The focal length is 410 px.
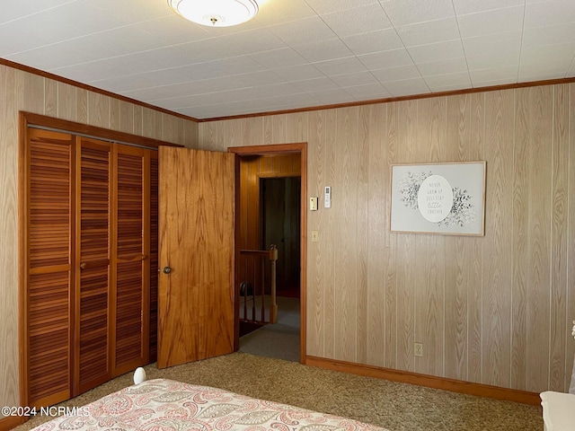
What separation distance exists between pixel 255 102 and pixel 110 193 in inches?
58.2

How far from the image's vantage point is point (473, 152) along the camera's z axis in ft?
10.8

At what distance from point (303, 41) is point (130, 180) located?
6.87 ft

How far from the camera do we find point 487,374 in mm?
3250

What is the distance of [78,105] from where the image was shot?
319cm

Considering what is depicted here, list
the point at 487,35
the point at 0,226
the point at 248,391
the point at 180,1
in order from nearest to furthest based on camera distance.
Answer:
the point at 180,1 → the point at 487,35 → the point at 0,226 → the point at 248,391

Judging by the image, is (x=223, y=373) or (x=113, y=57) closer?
(x=113, y=57)

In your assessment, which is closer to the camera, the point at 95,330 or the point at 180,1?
the point at 180,1

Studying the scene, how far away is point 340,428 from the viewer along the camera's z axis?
1.61 m

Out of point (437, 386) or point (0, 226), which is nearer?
point (0, 226)

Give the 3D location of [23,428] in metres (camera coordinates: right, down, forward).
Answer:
(-1.73, 1.40, 2.71)

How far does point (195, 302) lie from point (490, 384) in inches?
104

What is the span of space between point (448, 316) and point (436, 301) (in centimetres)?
15

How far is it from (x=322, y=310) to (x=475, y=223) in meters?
1.55

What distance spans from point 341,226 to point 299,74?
1.46 meters

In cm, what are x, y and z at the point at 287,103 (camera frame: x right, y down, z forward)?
(0, -102, 376)

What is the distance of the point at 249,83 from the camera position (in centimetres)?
314

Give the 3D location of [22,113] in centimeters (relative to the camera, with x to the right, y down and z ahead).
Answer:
(-180, -69, 280)

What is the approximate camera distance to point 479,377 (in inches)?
129

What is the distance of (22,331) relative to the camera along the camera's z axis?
279cm

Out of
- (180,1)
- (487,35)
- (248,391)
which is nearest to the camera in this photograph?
(180,1)

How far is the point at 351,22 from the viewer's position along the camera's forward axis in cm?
212

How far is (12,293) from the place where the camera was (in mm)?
2760
